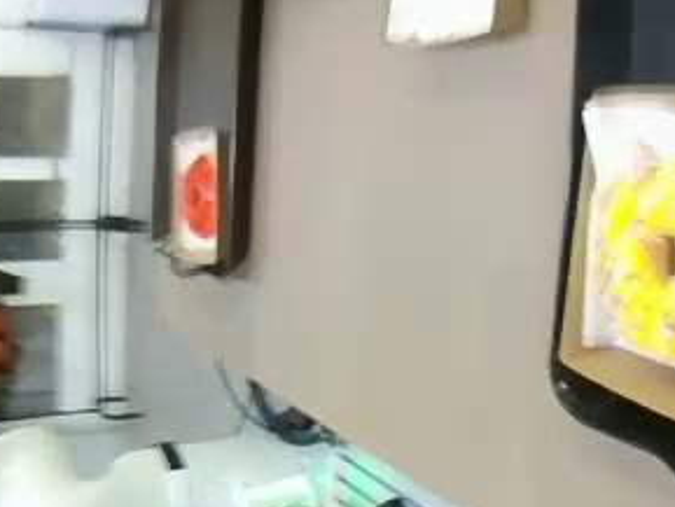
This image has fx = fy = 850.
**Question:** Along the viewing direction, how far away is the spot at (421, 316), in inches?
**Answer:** It's roughly 24.4 inches from the lens.

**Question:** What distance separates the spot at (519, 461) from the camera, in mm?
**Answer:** Maybe 524 millimetres.

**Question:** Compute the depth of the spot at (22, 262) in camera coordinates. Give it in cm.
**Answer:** 414.9 centimetres or so.

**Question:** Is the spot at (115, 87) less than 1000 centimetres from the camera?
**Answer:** Yes

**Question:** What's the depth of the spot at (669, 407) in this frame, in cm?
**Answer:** I'd say 37.4 centimetres.

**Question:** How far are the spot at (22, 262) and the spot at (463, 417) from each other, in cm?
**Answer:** About 395.9 centimetres apart.

